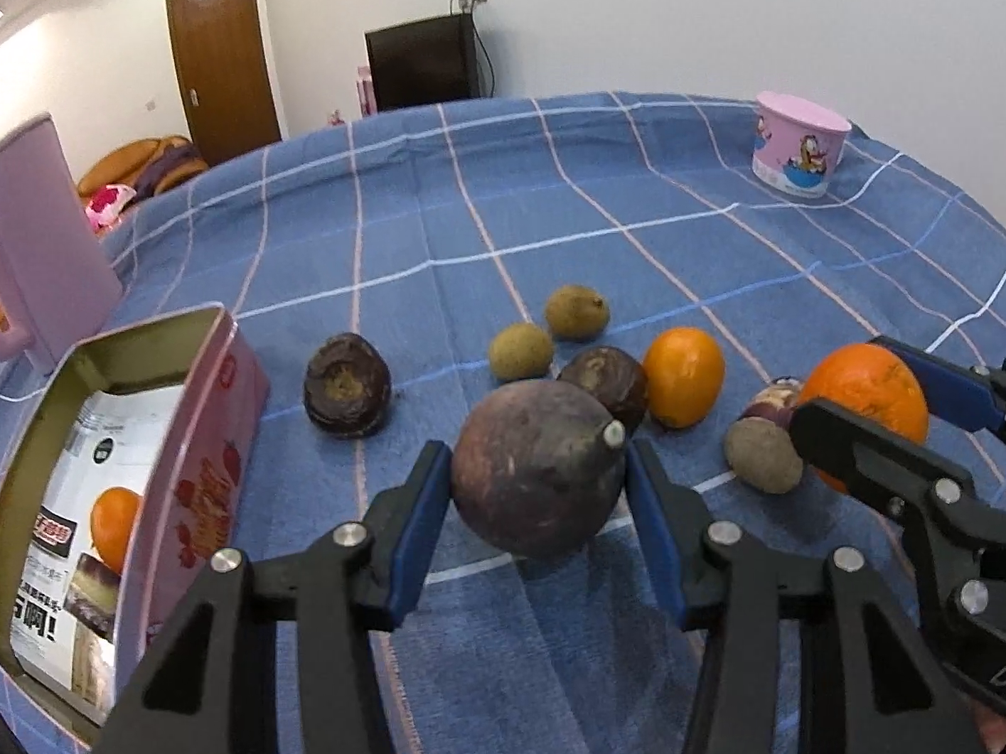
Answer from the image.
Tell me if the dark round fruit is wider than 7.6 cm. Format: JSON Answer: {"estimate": false}
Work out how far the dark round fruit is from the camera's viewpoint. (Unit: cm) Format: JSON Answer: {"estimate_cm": 9.7}
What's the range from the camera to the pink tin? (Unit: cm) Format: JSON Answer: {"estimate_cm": 11.5}
